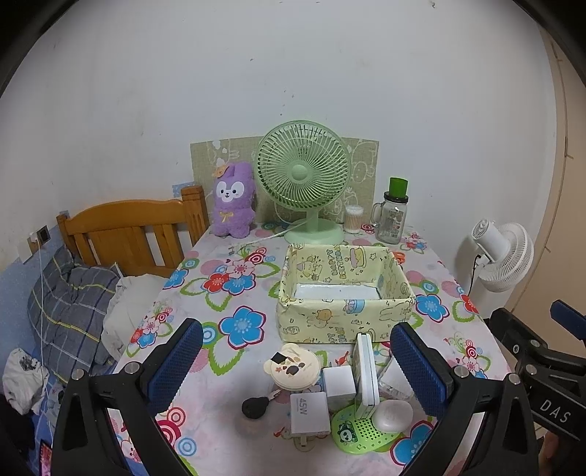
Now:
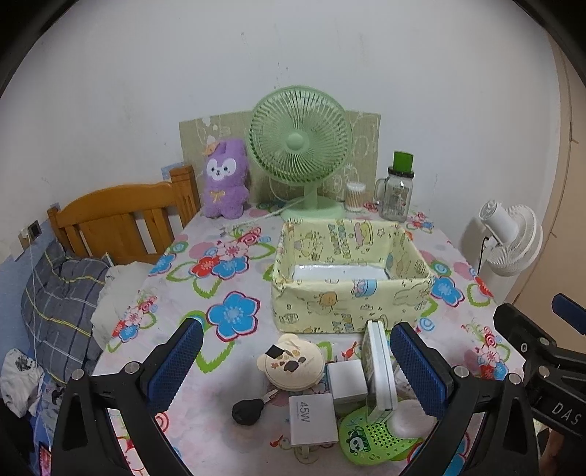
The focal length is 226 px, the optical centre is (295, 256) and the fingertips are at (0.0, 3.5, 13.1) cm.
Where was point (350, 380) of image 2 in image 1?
[342, 382]
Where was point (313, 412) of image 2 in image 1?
[310, 407]
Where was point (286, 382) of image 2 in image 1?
[288, 383]
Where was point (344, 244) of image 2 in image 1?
[341, 266]
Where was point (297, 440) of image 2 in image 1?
[296, 430]
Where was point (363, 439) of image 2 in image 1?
[352, 431]
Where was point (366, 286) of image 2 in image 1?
[355, 305]
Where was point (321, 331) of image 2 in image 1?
[318, 342]
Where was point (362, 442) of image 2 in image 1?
[350, 433]
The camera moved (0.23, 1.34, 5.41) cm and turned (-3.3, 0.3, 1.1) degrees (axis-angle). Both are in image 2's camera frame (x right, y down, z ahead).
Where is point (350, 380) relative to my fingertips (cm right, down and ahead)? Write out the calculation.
Same point in image 1: (342, 382)
Lens distortion: too large to triangulate
Depth ≈ 21.4 cm
Right of the camera ≈ 6.0 cm
Down from the camera ≈ 13.6 cm
Offset = (right, down, depth) - fingertips = (6.0, 13.6, 21.4) - (0.0, 3.5, 13.1) = (6.0, 10.1, 8.3) cm
Is that point where the fingertips would close? no
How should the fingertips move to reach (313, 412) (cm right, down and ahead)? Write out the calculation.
Same point in image 1: (310, 407)
Lens distortion: significant, but it mostly cancels in the depth
With the camera's turn undone = (310, 407) rotated by (3.3, -0.3, -1.1) degrees = (311, 389)
Disparity in y = 389 - 412 = -23 px
Pixels from centre = 389 - 256 = 133 px
Depth = (focal length · move down - pixels from centre · move ahead) / disparity = (226 · 1.34 - 133 · 5.41) / (-23) = (302.84 - 719.53) / (-23) = -416.69 / (-23) = 18.1 cm
Right of the camera ≈ 1.8 cm
Down from the camera ≈ 15.2 cm
Offset = (right, down, depth) - fingertips = (1.8, 15.2, 18.1) - (0.0, 3.5, 13.1) = (1.8, 11.7, 5.0) cm
Is that point where the fingertips would close? no
